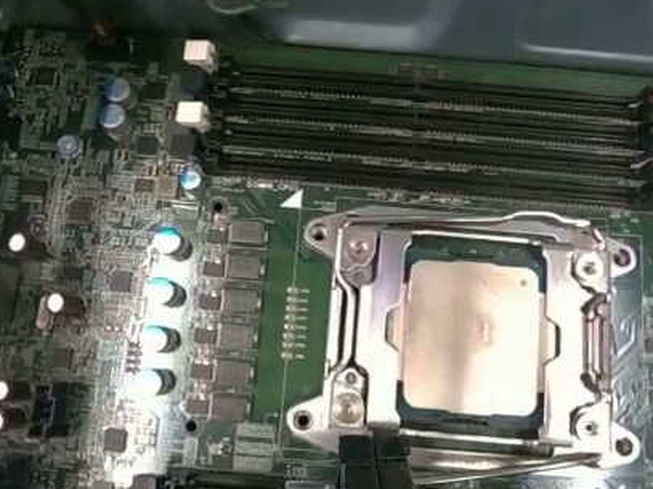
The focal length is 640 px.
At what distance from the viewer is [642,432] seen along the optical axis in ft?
0.615

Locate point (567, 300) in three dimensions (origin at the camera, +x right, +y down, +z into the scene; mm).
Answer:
(71, 16, 187)

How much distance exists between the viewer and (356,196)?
0.654ft

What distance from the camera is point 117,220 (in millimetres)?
197

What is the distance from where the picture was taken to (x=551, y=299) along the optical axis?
187 mm

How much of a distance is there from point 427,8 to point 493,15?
0.020 m

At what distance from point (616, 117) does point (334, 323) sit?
0.112 meters

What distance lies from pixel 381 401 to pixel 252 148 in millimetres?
87

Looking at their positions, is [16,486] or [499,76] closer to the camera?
[16,486]

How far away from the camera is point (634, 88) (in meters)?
0.204

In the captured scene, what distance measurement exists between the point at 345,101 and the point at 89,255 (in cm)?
9.3

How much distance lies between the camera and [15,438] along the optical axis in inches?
7.30

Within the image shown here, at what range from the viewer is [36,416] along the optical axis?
0.177 meters

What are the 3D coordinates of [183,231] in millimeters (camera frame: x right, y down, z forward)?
(-44, -4, 197)

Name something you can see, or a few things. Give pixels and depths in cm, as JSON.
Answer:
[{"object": "round screw", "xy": [347, 409], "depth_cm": 18.4}, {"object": "cpu cover", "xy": [365, 310], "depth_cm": 18.8}, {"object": "green board", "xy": [64, 358], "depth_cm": 18.9}]

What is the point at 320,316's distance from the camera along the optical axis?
0.631 ft
